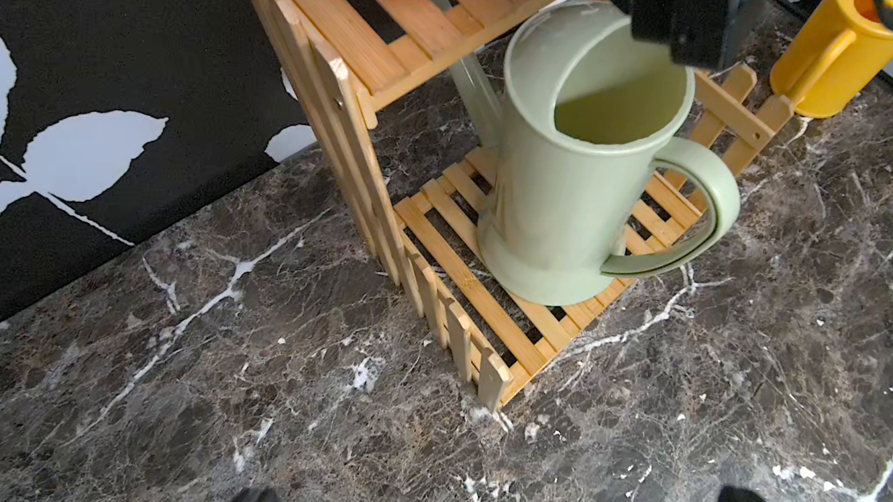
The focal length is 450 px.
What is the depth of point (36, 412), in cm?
39.2
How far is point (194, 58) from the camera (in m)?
0.385
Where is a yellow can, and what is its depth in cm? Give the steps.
Position in the image: (843, 45)
Edge pixels: (809, 19), (872, 78)
Span in the image = √((872 - 809)² + (78 - 19)²) = 86 px
True span ≈ 9.1 cm
Depth = focal length · true span / span in the image = 450 · 9.1 / 86 = 47.6 cm
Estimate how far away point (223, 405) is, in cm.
40.1
